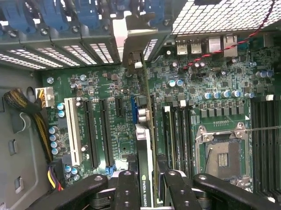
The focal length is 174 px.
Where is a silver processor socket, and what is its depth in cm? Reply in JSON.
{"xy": [224, 153], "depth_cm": 24.1}
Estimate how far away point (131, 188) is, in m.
0.087
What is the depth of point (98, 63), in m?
0.211
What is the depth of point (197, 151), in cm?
23.8
